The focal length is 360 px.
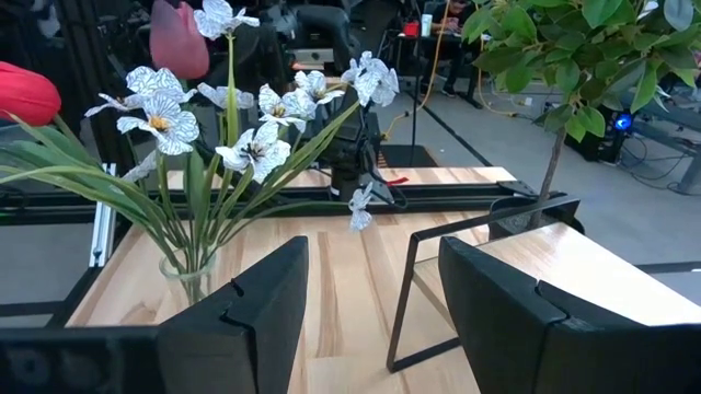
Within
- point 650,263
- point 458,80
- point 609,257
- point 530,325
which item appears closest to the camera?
point 530,325

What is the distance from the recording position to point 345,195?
63.0 centimetres

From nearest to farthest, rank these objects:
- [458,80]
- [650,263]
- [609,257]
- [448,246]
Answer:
[448,246] → [609,257] → [650,263] → [458,80]

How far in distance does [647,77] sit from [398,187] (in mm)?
429

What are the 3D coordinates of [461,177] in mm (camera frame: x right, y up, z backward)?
(243, 37, -771)

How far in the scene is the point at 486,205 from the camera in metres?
0.670

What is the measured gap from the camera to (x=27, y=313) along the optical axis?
0.414 meters

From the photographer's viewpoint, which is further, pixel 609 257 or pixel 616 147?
pixel 616 147

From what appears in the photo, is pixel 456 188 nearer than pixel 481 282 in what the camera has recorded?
No

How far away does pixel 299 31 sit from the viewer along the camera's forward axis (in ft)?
0.985

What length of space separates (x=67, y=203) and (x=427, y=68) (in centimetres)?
403.0

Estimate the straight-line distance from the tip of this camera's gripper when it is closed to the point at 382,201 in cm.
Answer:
53.0

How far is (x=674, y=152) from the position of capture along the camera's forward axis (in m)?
2.928

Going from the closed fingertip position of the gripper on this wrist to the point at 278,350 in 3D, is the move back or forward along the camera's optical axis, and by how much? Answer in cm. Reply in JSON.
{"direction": "back", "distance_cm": 3.5}

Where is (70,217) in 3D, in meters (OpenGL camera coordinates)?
(-0.446, -0.036, -0.566)

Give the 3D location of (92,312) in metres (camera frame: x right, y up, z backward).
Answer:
(-0.305, -0.140, -0.420)

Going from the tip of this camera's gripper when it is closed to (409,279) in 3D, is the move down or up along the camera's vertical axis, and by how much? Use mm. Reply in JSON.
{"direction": "down", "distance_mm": 55}

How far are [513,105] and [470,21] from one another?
4112 mm

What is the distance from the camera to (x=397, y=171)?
0.762 metres

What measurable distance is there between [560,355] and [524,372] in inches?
0.49

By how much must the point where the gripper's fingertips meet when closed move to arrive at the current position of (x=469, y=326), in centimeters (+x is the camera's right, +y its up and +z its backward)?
(1.9, -1.4, 2.0)

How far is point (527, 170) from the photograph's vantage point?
2.801 meters

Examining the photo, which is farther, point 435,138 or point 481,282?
point 435,138

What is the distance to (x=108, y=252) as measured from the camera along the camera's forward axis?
1.659ft

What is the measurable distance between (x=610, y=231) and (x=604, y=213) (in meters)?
0.213

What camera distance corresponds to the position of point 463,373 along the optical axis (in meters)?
0.382

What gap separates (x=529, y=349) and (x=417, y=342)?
1.241 ft
